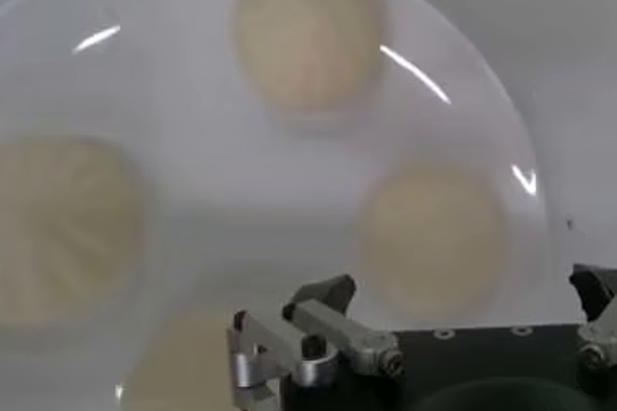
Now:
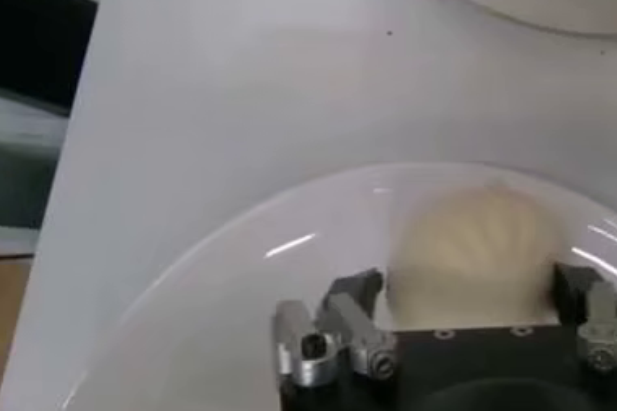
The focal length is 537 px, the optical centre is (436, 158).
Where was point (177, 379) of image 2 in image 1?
[31, 102]
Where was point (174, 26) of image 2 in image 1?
out of view
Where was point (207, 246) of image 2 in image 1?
out of view
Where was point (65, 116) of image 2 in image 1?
out of view
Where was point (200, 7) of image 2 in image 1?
out of view
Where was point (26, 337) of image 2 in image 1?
out of view
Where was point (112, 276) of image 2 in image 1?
out of view
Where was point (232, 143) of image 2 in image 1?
out of view
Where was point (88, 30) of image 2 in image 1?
out of view
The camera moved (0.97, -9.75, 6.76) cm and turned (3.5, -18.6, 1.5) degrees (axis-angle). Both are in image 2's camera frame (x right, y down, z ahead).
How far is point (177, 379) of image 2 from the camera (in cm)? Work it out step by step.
Same point in image 1: (31, 102)
Lens distortion: small
Without the rotation = (31, 102) rotated by (-3.5, 18.6, -1.5) degrees = (257, 148)
Shift in y = 148 − 379 = -231 px
Pixels from centre = 148 − 158 = -10 px
Depth = (focal length × move down − pixels from centre × move ahead) ÷ shift = (537 × (-9.75) − (-10) × 6.76) ÷ (-231) = (-5235.75 − (-67.6)) ÷ (-231) = -5168.15 ÷ (-231) = 22.4 cm
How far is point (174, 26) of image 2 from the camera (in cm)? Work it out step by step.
Same point in image 1: out of view, so can't triangulate
Depth by eye ≈ 27.4 cm
